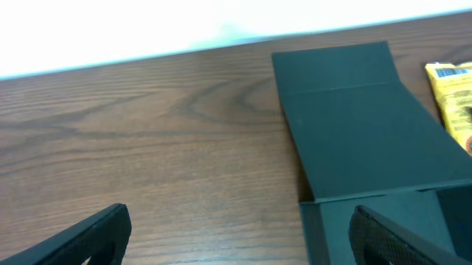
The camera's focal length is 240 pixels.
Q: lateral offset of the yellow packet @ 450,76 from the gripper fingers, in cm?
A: right 32.8cm
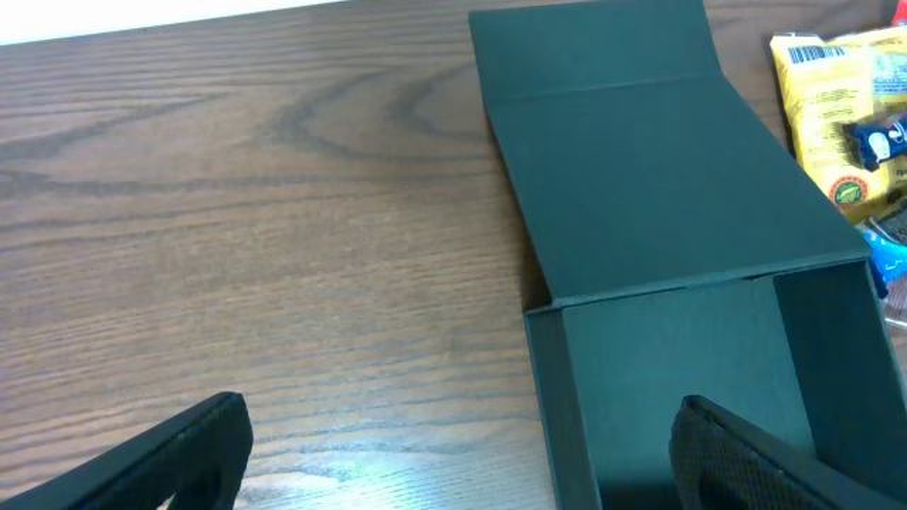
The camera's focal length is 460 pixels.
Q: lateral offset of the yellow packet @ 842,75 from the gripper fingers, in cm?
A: right 30.1cm
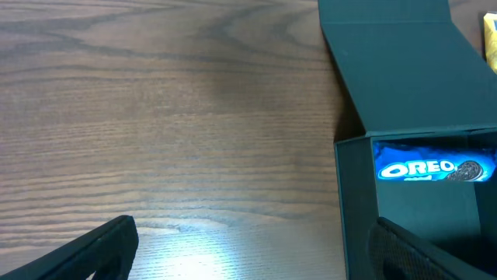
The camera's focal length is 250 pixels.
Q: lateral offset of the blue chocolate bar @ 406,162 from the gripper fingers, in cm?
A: right 18.4cm
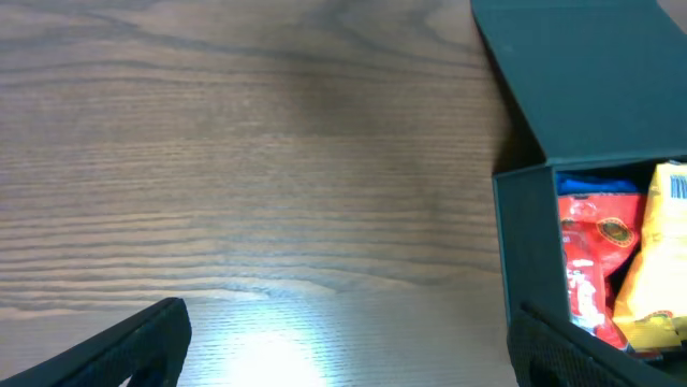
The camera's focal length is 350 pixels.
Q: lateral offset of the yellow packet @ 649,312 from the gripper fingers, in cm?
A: right 25.4cm
